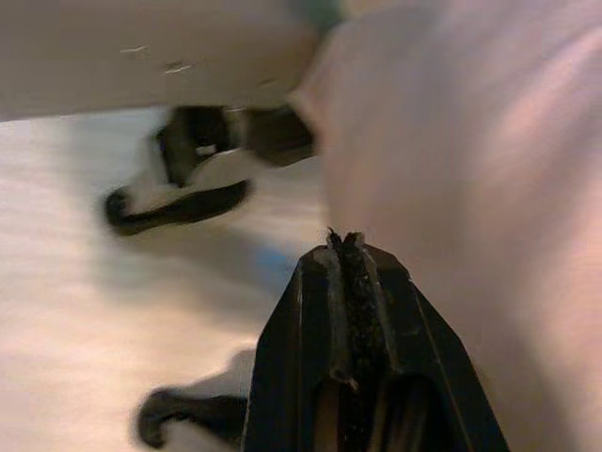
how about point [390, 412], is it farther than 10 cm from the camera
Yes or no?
no
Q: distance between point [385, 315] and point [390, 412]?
1.6 cm
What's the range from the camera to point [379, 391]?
6.2 cm
